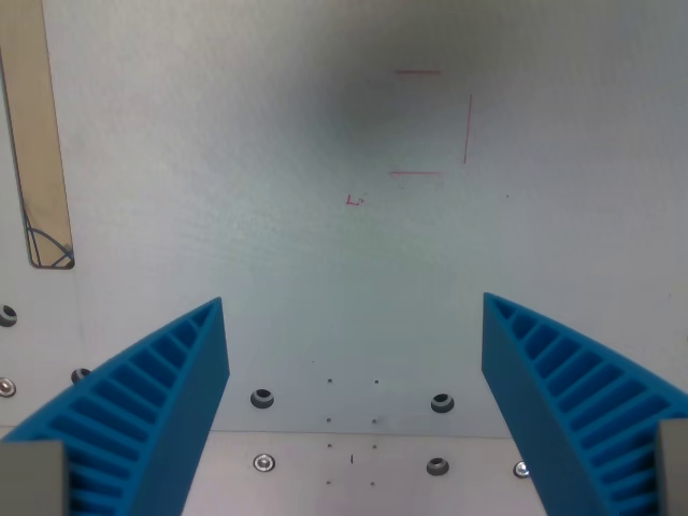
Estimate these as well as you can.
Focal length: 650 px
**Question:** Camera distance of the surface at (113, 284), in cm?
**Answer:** 47.7 centimetres

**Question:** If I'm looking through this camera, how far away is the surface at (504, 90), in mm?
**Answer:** 417 millimetres

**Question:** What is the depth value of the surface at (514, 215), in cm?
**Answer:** 45.6 centimetres

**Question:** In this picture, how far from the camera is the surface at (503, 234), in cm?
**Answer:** 46.3 centimetres

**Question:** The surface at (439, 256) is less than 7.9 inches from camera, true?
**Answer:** No

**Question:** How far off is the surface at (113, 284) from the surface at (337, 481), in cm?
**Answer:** 25.0 centimetres

